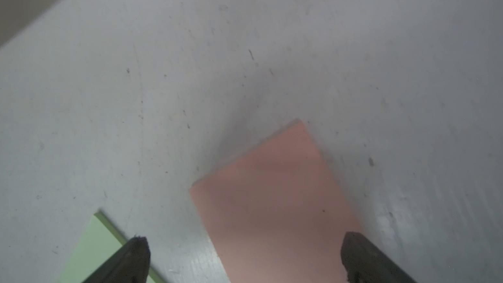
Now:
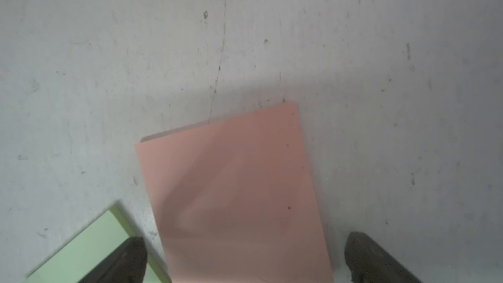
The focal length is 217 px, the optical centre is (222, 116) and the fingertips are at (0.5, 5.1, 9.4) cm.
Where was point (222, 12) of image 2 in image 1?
[137, 66]
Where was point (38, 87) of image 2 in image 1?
[44, 146]
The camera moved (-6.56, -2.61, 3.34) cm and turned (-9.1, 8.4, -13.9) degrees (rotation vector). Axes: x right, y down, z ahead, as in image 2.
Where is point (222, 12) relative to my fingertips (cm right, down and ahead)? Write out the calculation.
Match in image 1: (137, 66)
Lens distortion: small
Without the rotation = (137, 66) rotated by (9.1, -8.4, 13.9) degrees = (113, -3)
Shift in x = 113 - 222 = -109 px
Pixels from centre = 113 - 222 = -109 px
Depth = (focal length · move right - pixels from centre · move ahead) / shift = (217 · (-6.56) - (-109) · 3.34) / (-109) = (-1423.52 - (-364.06)) / (-109) = -1059.46 / (-109) = 9.7 cm
Right of the camera ≈ 0.0 cm
Down from the camera ≈ -4.3 cm
From the fingertips = (right, down, depth) - fingertips = (0.0, -4.3, 9.7) - (0.5, 5.1, 9.4) = (-0.5, -9.4, 0.3) cm
Between the fingers? no
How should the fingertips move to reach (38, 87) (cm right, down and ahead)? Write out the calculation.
Match in image 1: (44, 146)
Lens distortion: small
Without the rotation = (44, 146) rotated by (9.1, -8.4, 13.9) degrees = (-16, 59)
Shift in x = -16 - 38 = -54 px
Pixels from centre = -16 - 222 = -238 px
Depth = (focal length · move right - pixels from centre · move ahead) / shift = (217 · (-6.56) - (-238) · 3.34) / (-54) = (-1423.52 - (-794.92)) / (-54) = -628.6 / (-54) = 11.6 cm
Right of the camera = (x - centre x) · depth / focal length = (38 - 222) · 11.6 / 217 = -9.8 cm
Down from the camera = (y - centre y) · depth / focal length = (87 - 116) · 11.6 / 217 = -1.6 cm
From the fingertips = (right, down, depth) - fingertips = (-9.8, -1.6, 11.6) - (0.5, 5.1, 9.4) = (-10.3, -6.7, 2.2) cm
Between the fingers? no
